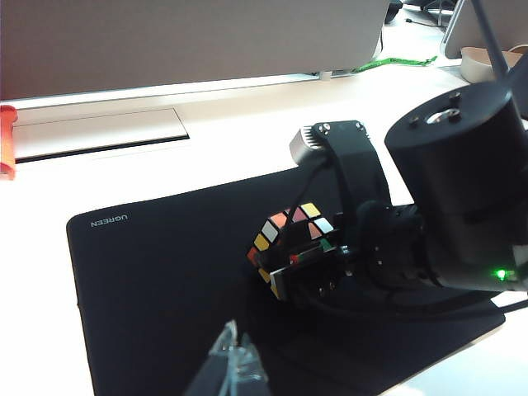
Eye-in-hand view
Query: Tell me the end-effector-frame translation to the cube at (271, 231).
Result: 0.7 centimeters right; 9.9 centimeters down; 20.0 centimeters forward
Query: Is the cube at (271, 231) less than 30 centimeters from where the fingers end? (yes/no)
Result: Yes
